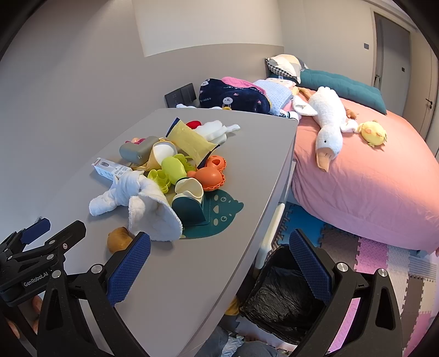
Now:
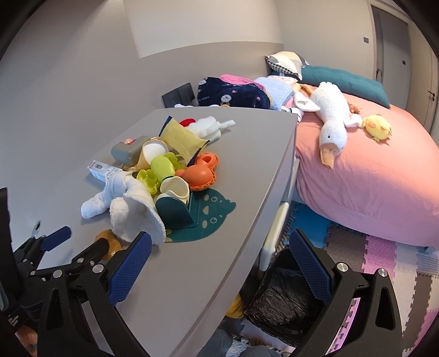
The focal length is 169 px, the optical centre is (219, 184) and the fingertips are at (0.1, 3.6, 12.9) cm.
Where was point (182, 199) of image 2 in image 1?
[198, 199]
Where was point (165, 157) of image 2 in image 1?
[175, 158]
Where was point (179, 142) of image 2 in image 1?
[191, 145]
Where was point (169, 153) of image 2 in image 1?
[178, 155]
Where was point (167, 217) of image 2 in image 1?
[182, 215]
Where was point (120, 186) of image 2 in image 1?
[134, 185]
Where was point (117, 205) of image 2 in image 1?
[135, 203]
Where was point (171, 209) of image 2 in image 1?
[187, 208]
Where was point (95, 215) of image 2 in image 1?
[104, 212]
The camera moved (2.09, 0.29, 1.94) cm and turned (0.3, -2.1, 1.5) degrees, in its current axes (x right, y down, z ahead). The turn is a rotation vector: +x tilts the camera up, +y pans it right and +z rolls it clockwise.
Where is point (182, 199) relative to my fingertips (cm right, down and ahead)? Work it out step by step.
Same point in image 1: (198, 199)
Lens distortion: small
Corrected for the turn = (198, 199) rotated by (-0.3, 2.1, -1.5) degrees = (205, 200)
Disparity in x = 205 - 182 = 23 px
Pixels from centre = 205 - 219 = -14 px
Depth = (focal length * move right - pixels from centre * move ahead) / disparity = (169 * 2.09 - (-14) * 1.94) / 23 = (353.21 - (-27.16)) / 23 = 380.37 / 23 = 16.5 cm
Right of the camera = (x - centre x) * depth / focal length = (182 - 219) * 16.5 / 169 = -3.6 cm
Down from the camera = (y - centre y) * depth / focal length = (199 - 184) * 16.5 / 169 = 1.5 cm
Offset = (right, down, depth) - fingertips = (-3.6, 1.5, 16.5) - (0.1, 3.6, 12.9) = (-3.7, -2.1, 3.6) cm
Would closing now pinch that exact spot? no
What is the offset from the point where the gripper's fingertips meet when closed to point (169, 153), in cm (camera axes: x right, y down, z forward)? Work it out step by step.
Same point in image 1: (178, 155)
Lens distortion: too large to triangulate
Depth ~ 25.5 cm
Right of the camera ~ -8.0 cm
Down from the camera ~ -4.8 cm
Offset = (right, down, depth) - fingertips = (-8.0, -4.8, 25.5) - (0.1, 3.6, 12.9) = (-8.1, -8.4, 12.6) cm
Would closing now pinch that exact spot? no
